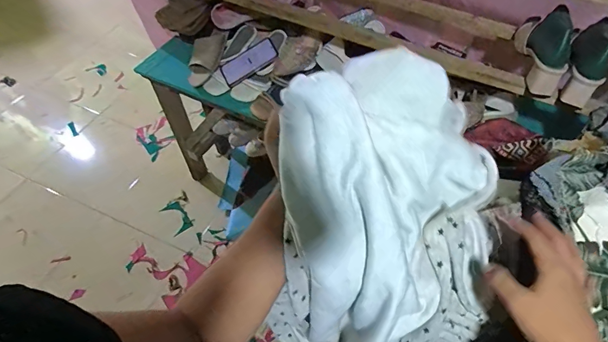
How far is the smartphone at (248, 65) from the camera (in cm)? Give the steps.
Opposite edges: (224, 78), (275, 46)
True size across the line of sight ~ 16.9 cm
Size in the image = sqrt((275 - 224)**2 + (78 - 46)**2) = 60 px
Focal length ~ 370 px
Depth = focal length * true size / size in the image = 370 * 16.9 / 60 = 104.2 cm
